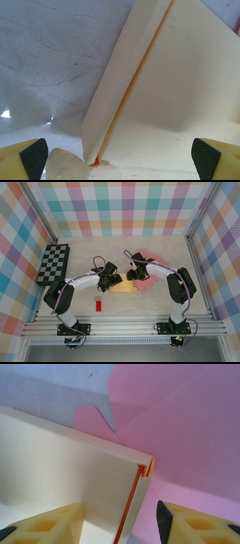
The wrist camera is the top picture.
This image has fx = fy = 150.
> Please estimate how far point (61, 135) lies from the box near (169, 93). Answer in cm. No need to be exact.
About 9 cm, straight-line.
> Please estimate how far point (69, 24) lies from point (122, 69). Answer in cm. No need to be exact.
About 5 cm, straight-line.
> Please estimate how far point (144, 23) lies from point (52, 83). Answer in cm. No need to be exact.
About 7 cm, straight-line.
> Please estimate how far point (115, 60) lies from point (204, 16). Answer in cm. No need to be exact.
About 6 cm, straight-line.
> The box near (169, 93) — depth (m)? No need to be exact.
It's 0.09 m away.
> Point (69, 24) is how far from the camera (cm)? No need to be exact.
Close to 9 cm.
